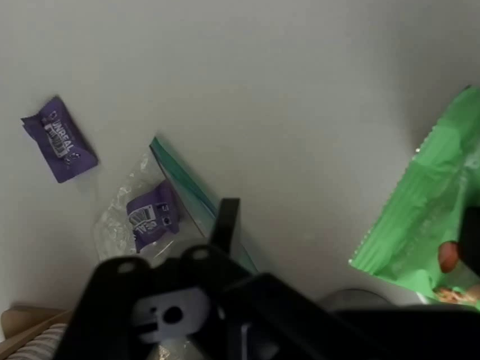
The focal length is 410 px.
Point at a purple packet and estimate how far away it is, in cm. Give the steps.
Location: (51, 128)
Endpoints: (40, 110), (79, 173)
Size in pixels = √((79 − 40)² + (173 − 110)²) = 74 px
Physical size ≈ 7.0 cm
Distance = focal length × physical size ÷ size in pixels = 410 × 7.0 ÷ 74 = 38.8 cm
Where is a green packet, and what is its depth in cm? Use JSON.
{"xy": [478, 166], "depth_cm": 14.7}
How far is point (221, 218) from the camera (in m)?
0.138
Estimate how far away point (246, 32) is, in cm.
31.3
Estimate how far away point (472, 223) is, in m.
0.150
